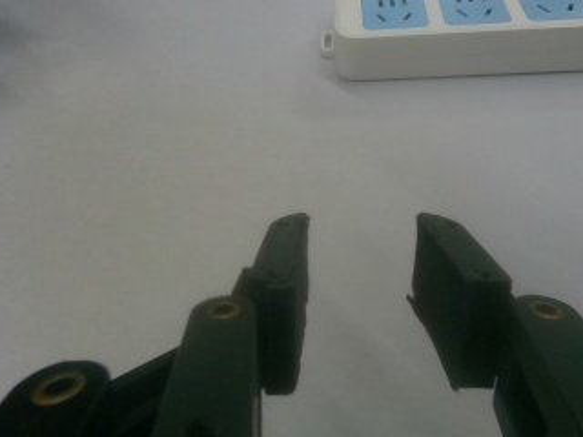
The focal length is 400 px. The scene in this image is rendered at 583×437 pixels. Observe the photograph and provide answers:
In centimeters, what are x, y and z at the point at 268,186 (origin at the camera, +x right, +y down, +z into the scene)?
(-1.0, -1.5, 19.2)

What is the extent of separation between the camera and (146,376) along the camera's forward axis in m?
0.065

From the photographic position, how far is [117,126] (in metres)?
0.231

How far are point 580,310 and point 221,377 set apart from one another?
0.147 metres

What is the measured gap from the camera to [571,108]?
7.65 inches

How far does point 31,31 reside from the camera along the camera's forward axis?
297mm

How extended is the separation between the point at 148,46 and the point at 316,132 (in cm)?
14.2

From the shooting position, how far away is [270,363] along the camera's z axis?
0.075 m

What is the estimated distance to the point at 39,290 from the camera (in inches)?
7.01

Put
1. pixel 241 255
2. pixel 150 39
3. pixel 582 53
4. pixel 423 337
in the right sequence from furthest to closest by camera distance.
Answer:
1. pixel 150 39
2. pixel 582 53
3. pixel 241 255
4. pixel 423 337

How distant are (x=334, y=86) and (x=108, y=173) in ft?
0.428

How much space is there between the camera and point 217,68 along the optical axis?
24.9 cm

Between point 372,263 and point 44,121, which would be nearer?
point 372,263

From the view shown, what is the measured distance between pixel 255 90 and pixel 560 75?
0.567 feet

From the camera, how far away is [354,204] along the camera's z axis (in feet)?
0.591

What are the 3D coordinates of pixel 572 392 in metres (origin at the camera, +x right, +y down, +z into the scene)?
(0.037, 0.023, 0.048)

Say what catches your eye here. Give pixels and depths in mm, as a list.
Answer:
- power strip [498,35]: 194 mm
